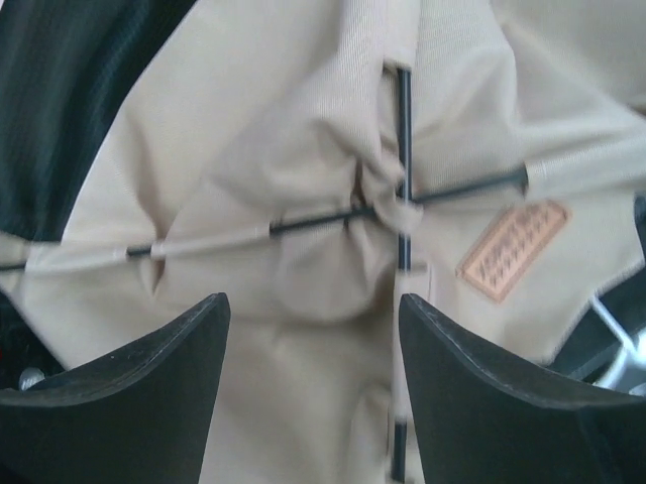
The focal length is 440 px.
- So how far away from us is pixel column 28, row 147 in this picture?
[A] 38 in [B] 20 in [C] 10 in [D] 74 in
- C
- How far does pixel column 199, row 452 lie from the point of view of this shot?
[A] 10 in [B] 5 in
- B
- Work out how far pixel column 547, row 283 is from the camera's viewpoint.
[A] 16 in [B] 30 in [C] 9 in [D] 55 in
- C
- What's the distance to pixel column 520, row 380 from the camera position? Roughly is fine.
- 3 in.
